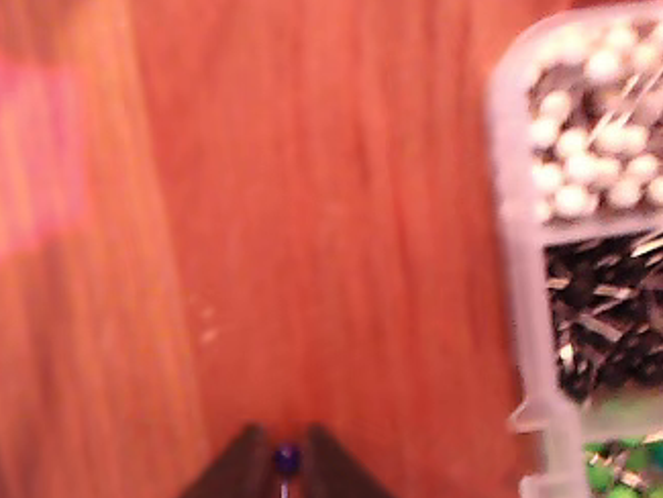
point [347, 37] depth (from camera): 12.7 cm
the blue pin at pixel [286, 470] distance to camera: 13.2 cm
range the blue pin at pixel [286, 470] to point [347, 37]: 6.2 cm
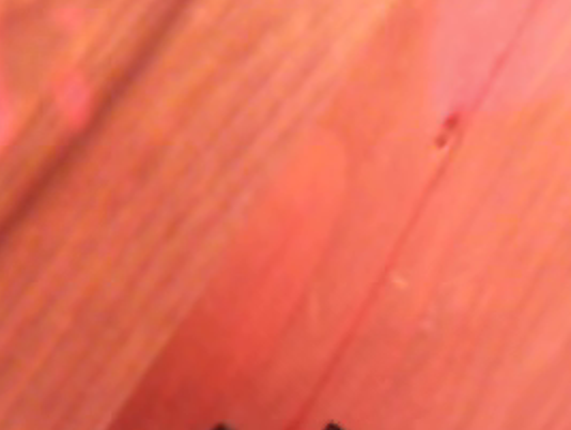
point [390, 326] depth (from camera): 14.5 cm
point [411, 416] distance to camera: 14.7 cm
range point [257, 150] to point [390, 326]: 3.3 cm
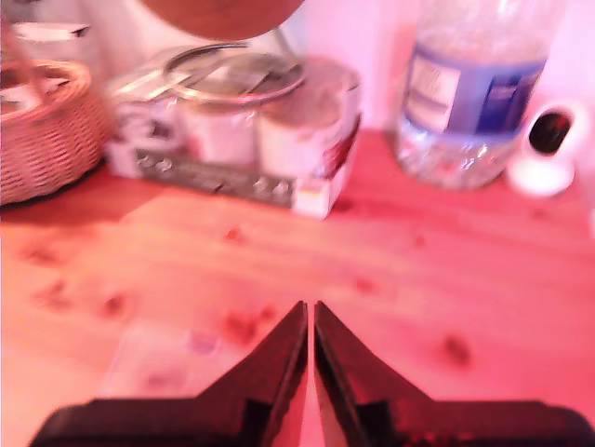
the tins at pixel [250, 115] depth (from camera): 49.0 cm
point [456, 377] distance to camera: 35.9 cm
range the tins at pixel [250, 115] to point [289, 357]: 43.0 cm
